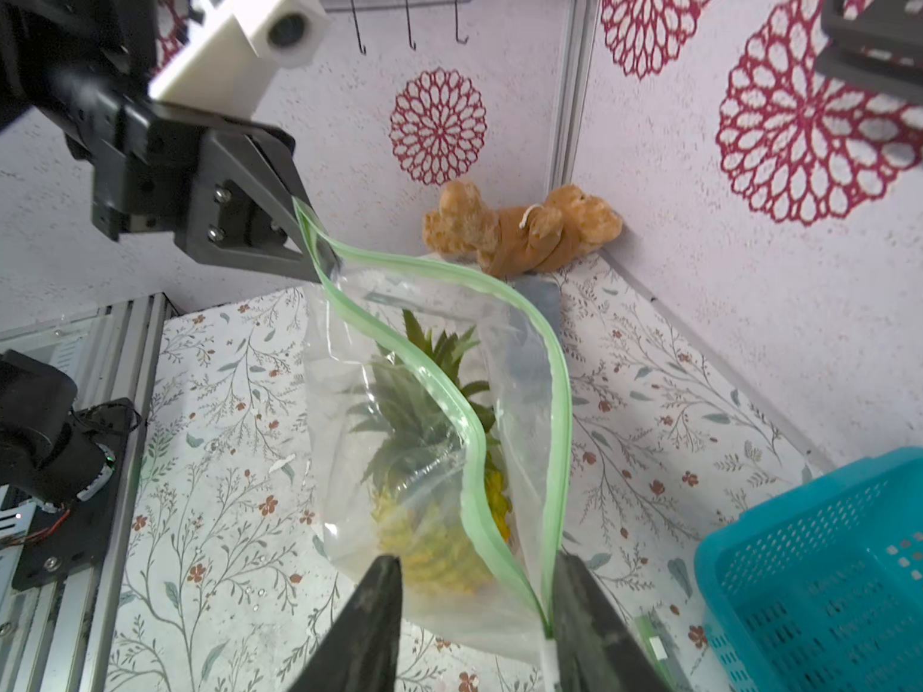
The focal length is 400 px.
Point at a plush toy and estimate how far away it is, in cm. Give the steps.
Pixel: (532, 237)
Edges: (423, 226), (618, 234)
Size in pixels = √((618 - 423)² + (234 - 226)²) = 195 px
Physical size ≈ 30.9 cm
Distance = focal length · physical size / size in pixels = 400 · 30.9 / 195 = 63.4 cm
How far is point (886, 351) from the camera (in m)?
0.406
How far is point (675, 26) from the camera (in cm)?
51.3
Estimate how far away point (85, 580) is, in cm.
38.1
